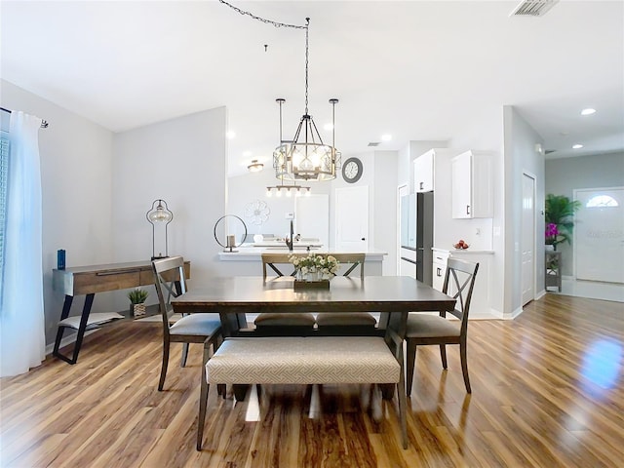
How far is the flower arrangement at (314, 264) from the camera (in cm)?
272.7
